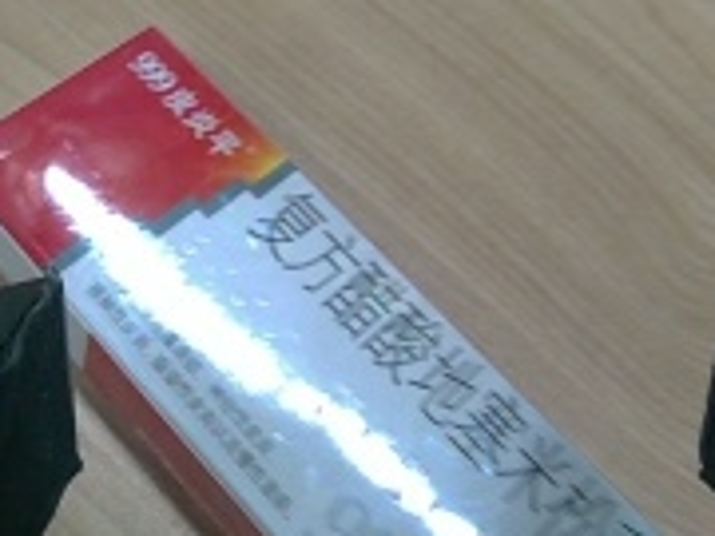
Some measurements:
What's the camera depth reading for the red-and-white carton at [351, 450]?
0.116 m

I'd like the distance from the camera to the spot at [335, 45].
0.171 m

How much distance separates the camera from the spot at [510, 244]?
0.160 m

